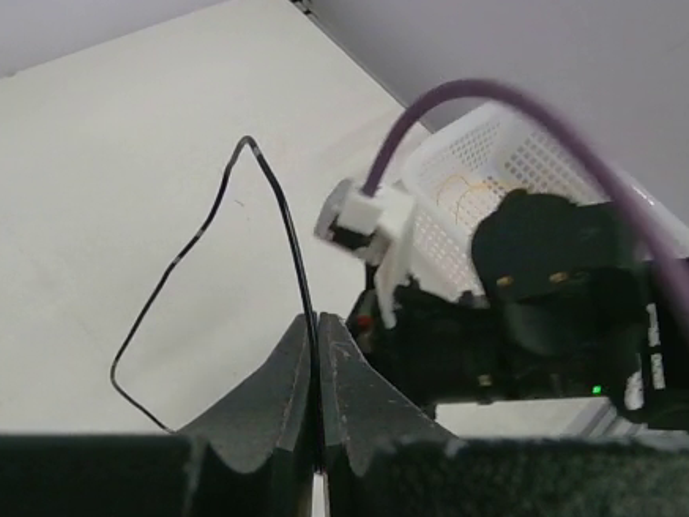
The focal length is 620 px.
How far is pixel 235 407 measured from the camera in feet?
0.29

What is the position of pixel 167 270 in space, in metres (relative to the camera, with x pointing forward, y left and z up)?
(0.625, 0.180, -0.012)

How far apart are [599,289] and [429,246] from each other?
44.7 cm

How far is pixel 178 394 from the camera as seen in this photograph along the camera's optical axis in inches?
22.18

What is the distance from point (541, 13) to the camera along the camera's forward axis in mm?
729

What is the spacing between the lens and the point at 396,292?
343 millimetres

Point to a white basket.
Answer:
(533, 158)

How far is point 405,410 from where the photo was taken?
0.290 ft

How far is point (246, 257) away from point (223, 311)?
0.07 meters

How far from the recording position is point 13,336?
549 millimetres

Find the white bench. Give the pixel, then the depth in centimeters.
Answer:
(54,183), 64.3 centimeters

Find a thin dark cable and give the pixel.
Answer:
[276,189]

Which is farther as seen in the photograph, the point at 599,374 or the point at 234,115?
the point at 234,115

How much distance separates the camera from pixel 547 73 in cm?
76.2

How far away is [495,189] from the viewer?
0.81 metres

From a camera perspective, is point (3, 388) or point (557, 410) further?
point (557, 410)

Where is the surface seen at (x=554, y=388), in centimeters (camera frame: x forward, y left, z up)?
(32.1, -10.8, -6.7)

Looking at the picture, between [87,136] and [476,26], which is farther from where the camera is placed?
[476,26]

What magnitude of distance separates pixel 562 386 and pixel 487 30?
0.59 m

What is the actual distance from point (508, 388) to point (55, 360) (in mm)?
411
